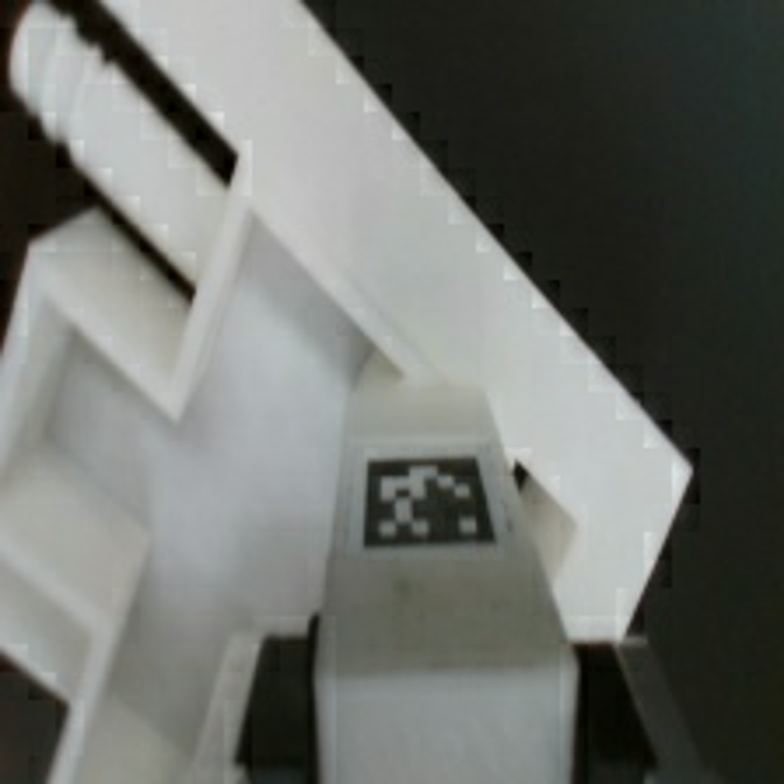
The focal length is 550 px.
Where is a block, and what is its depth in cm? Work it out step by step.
Pixel: (428, 554)
Edge pixels: (330, 579), (544, 579)
Apparent size = 544 - 330 = 214 px
Actual size ≈ 2.8 cm
Depth = focal length * actual size / apparent size = 550 * 2.8 / 214 = 7.2 cm
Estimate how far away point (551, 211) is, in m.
0.148
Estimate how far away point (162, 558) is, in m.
0.156
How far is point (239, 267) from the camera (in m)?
0.144
